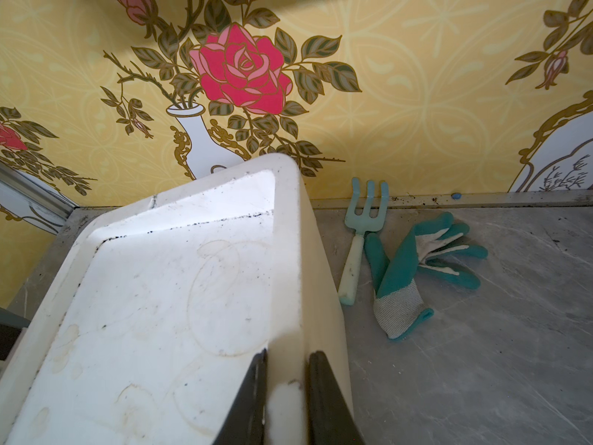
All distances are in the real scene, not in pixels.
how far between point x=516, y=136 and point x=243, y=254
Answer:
38.0 cm
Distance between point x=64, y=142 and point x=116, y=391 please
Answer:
54.4 cm
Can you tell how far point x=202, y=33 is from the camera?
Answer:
28.8 cm
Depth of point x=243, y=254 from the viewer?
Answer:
15.7 cm
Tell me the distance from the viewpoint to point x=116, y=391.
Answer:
13.6 cm
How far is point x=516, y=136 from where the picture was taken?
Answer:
33.6 cm
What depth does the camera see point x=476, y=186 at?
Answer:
40.0 cm
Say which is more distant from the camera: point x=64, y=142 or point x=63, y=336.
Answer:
Point x=64, y=142
